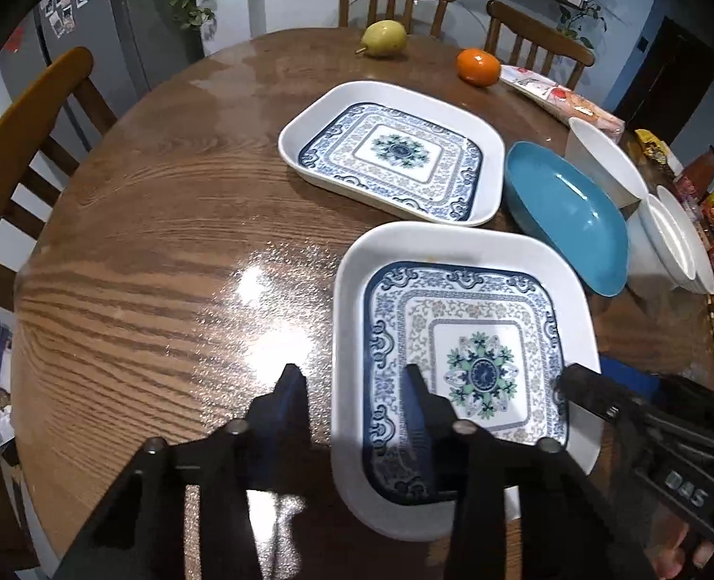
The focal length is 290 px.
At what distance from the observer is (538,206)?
0.187 meters

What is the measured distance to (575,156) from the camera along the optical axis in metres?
0.198

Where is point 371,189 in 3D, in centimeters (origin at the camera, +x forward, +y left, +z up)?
(17.4, -0.9, 6.3)

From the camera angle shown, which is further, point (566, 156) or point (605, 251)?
point (566, 156)

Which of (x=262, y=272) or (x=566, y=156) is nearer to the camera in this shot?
(x=262, y=272)

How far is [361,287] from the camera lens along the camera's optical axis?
0.142 metres

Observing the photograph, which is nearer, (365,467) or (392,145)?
(365,467)

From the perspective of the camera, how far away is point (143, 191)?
0.169 meters

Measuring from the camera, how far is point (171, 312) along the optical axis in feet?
0.438

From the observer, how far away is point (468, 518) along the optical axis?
0.043 m

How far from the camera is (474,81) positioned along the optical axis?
0.278 m

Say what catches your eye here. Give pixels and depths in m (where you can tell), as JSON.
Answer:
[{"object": "pear", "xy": [384, 37]}, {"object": "round wood table", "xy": [165, 225], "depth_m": 0.157}, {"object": "food packet", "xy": [559, 100], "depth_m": 0.261}]

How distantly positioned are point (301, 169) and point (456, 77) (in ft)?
0.994

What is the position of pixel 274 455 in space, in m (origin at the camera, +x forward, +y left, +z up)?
(0.076, 0.025, -0.050)

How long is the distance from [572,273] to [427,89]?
9.84 inches

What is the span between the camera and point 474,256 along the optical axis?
0.155m

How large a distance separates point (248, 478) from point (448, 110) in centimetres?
27.8

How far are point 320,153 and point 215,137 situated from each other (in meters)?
0.098
